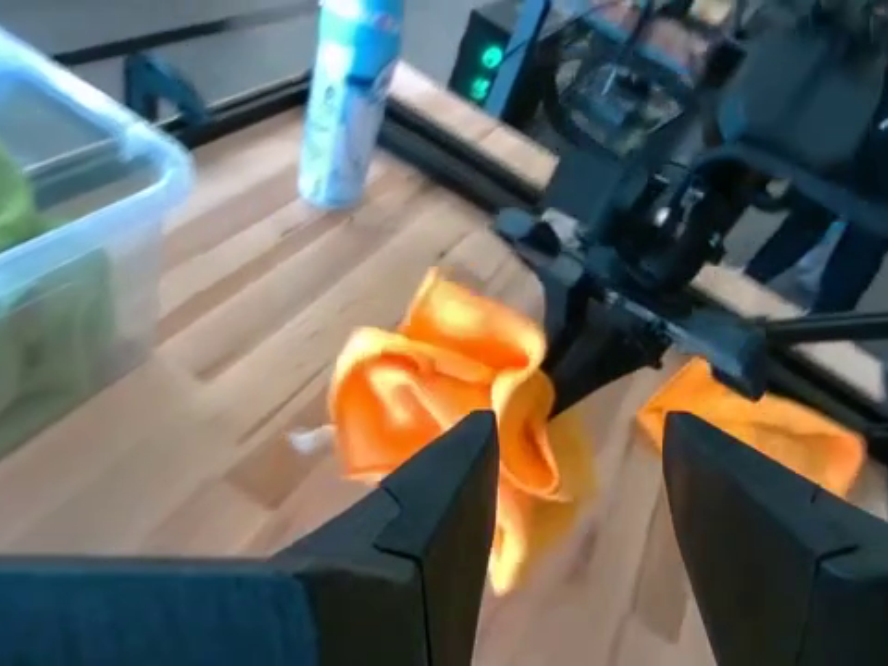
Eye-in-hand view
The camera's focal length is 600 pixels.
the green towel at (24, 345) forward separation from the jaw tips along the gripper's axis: 16.5 centimetres
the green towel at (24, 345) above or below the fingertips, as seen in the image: above
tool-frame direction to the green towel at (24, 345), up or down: down
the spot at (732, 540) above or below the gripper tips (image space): below
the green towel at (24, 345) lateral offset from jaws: left by 25.1 centimetres
